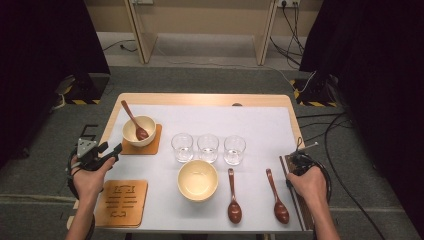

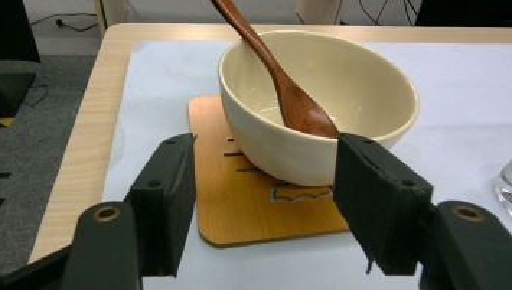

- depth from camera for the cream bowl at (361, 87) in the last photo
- 23.3 cm
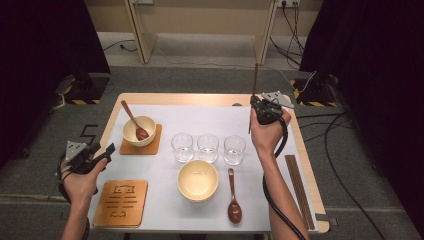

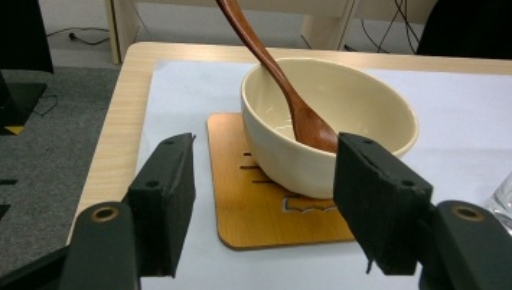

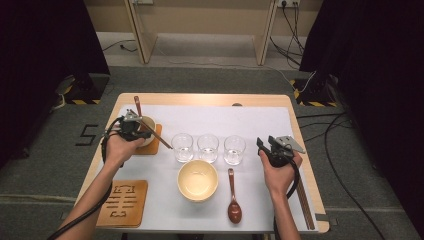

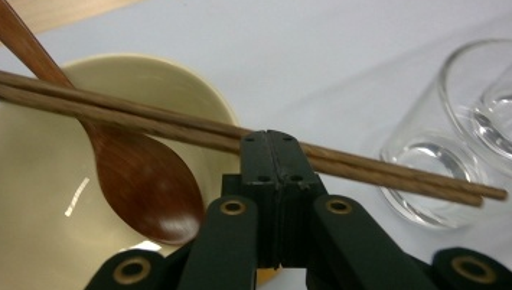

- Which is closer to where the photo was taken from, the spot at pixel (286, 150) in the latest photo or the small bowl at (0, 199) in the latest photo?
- the spot at pixel (286, 150) in the latest photo
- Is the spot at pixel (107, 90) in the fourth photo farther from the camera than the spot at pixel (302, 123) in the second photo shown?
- yes
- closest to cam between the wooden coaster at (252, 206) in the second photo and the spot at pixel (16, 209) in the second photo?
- the wooden coaster at (252, 206) in the second photo
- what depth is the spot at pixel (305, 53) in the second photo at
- 24.1 cm
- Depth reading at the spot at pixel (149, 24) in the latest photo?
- 25.7 cm
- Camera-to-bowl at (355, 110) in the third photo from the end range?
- 26.5 cm
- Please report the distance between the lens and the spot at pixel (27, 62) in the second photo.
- 140.5 cm
